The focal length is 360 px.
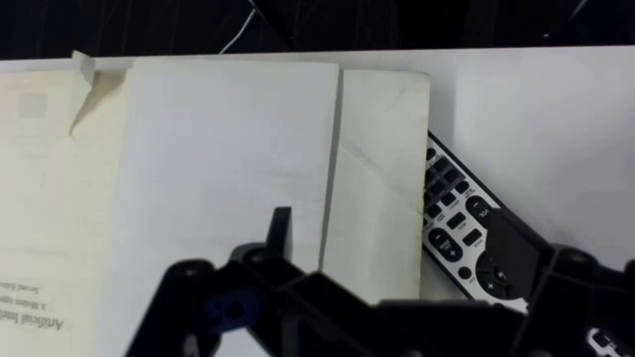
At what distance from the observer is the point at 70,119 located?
0.242 m

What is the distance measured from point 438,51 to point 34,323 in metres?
0.318

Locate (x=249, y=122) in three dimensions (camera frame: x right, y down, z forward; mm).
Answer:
(-42, -34, 214)

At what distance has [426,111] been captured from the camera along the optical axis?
20.8 centimetres

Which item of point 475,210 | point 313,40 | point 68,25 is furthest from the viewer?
point 68,25

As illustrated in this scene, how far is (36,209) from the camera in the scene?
0.249 meters

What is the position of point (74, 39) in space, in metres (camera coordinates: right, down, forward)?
(-0.819, -0.468, 1.214)

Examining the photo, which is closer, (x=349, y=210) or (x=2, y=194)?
(x=349, y=210)

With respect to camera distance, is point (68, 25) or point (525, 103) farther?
point (68, 25)

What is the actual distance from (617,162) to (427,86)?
114 millimetres

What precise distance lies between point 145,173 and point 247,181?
0.068 meters

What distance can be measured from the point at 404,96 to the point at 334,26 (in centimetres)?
82.4

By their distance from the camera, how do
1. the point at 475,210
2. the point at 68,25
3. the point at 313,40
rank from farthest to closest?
the point at 68,25
the point at 313,40
the point at 475,210

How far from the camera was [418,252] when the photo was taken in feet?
0.672

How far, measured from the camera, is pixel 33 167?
251mm

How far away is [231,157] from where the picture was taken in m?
0.216

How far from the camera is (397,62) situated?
232mm

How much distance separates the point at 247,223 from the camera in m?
0.213

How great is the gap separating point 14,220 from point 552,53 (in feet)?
1.202

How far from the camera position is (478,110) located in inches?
8.79

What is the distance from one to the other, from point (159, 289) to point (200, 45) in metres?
1.121

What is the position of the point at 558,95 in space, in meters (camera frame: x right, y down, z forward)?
(0.139, -0.049, 0.213)
